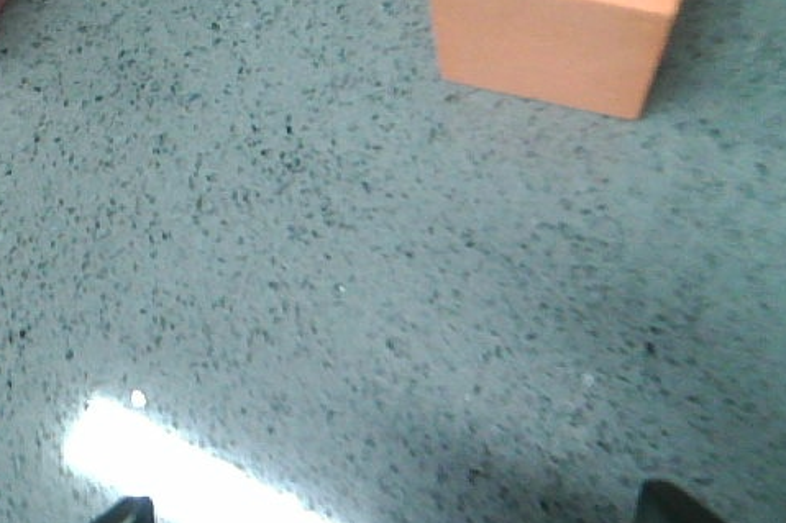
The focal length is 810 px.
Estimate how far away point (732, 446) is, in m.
0.230
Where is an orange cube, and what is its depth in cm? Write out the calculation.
Position in the image: (565, 28)
Opposite edges: (435, 36), (667, 36)
Span in the image = 667 - 435 = 232 px
Real span: about 6.4 cm
Distance from the camera = focal length * real span / span in the image = 810 * 6.4 / 232 = 22.3 cm
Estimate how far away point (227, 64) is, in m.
0.268
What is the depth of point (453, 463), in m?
0.238
